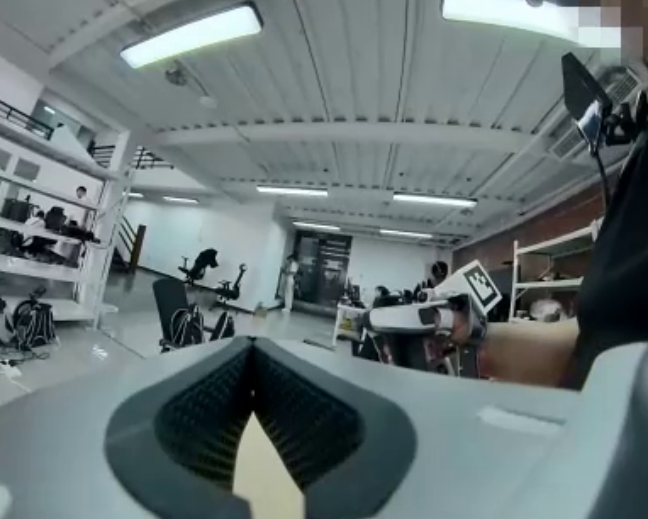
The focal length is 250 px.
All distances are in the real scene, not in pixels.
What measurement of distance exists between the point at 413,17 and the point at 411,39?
0.632ft

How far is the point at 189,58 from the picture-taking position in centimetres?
161.2

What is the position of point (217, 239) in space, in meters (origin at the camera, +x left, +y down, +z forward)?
(2.276, -0.381, 5.223)

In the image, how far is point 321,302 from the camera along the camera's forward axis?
595.2 cm

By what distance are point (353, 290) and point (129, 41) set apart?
482.8 centimetres

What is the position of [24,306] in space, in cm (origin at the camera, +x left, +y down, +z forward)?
(242.6, 56.7, 124.6)

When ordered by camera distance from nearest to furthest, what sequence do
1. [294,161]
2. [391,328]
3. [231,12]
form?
[391,328] < [231,12] < [294,161]

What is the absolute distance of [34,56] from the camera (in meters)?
0.949

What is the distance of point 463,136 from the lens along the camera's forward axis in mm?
2431

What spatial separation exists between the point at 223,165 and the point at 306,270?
9.726 ft

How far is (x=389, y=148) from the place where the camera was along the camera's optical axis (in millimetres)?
3135

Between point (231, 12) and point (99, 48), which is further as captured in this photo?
point (99, 48)

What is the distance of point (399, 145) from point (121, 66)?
3338mm

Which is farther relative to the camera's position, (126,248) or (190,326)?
(126,248)

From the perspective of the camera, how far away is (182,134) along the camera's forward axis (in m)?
2.928

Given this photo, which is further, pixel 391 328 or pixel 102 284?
pixel 102 284

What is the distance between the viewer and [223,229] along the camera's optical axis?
522.8 centimetres

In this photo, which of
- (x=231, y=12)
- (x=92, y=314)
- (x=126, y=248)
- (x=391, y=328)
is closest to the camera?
(x=391, y=328)

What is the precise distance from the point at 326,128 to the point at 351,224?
323.6 centimetres

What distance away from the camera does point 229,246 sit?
5230 mm

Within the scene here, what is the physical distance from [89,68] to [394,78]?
317.9 cm

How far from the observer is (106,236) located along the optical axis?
93.84 inches

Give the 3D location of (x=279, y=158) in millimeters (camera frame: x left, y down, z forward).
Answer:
(657, -1578, 3764)
